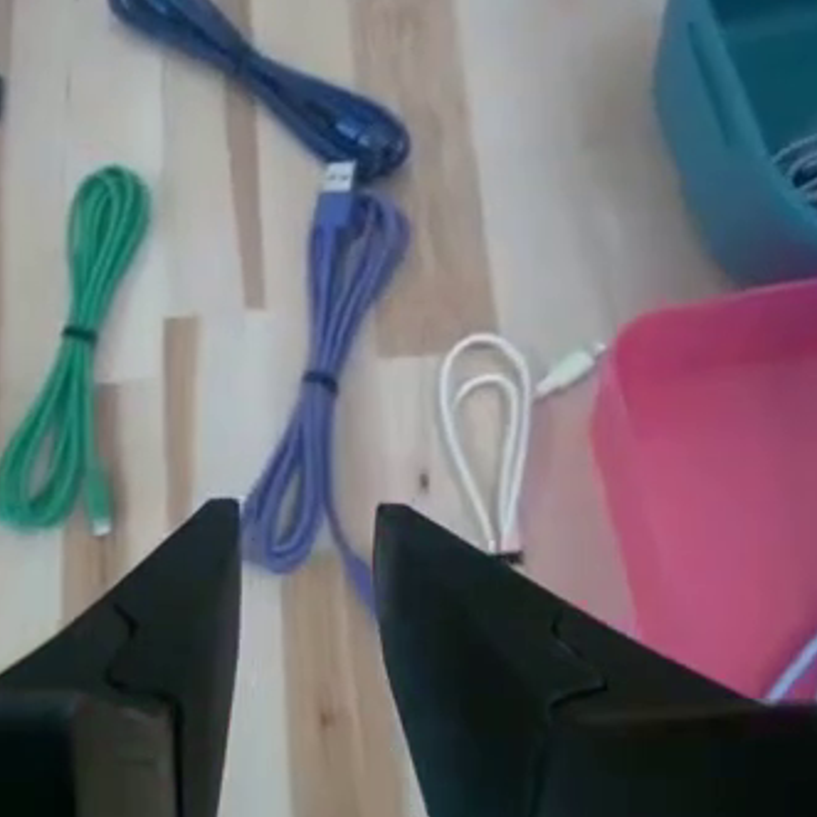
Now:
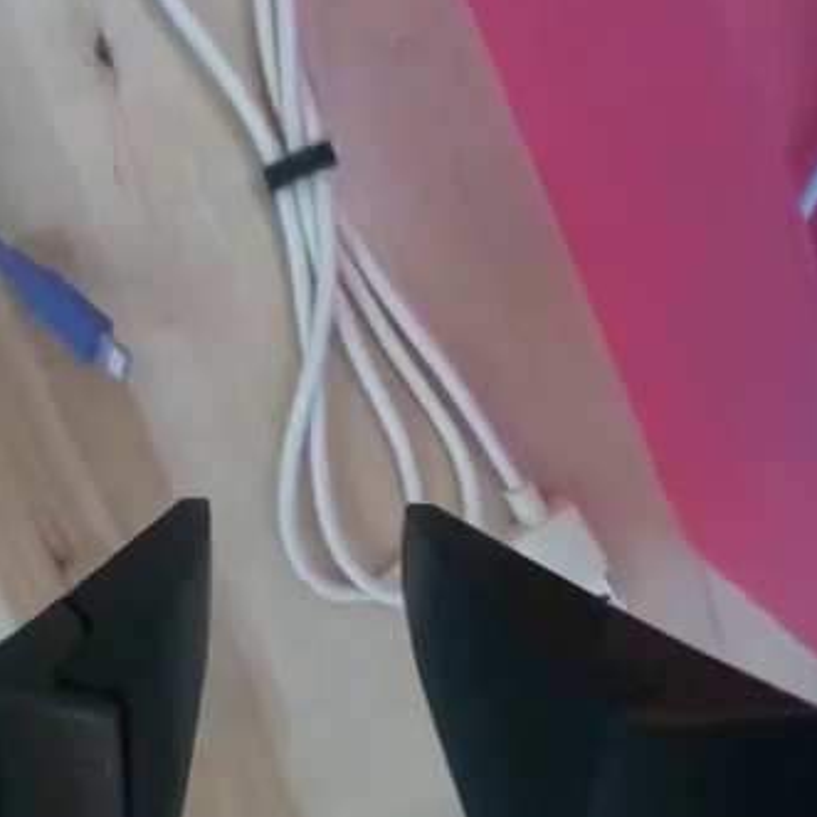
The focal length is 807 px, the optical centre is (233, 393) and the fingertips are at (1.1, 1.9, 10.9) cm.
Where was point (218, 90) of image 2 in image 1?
[473, 512]
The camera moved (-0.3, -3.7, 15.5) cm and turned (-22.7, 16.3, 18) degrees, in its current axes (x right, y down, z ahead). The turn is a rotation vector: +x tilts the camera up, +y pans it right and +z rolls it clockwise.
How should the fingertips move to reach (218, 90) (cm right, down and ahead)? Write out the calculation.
Same point in image 1: (473, 512)
Lens distortion: small
Without the rotation = (473, 512) rotated by (22.7, -16.3, -18) degrees = (215, 148)
Disparity in y = 148 - 90 = 58 px
Pixels from centre = 148 - 393 = -245 px
Depth = (focal length · move down - pixels from centre · move ahead) / disparity = (807 · (-3.7) - (-245) · 15.5) / 58 = (-2985.9 - (-3797.5)) / 58 = 811.6 / 58 = 14.0 cm
Right of the camera = (x - centre x) · depth / focal length = (218 - 233) · 14.0 / 807 = -0.3 cm
Down from the camera = (y - centre y) · depth / focal length = (90 - 393) · 14.0 / 807 = -5.3 cm
From the fingertips = (right, down, depth) - fingertips = (-0.3, -5.3, 14.0) - (1.1, 1.9, 10.9) = (-1.4, -7.2, 3.1) cm
Between the fingers? no
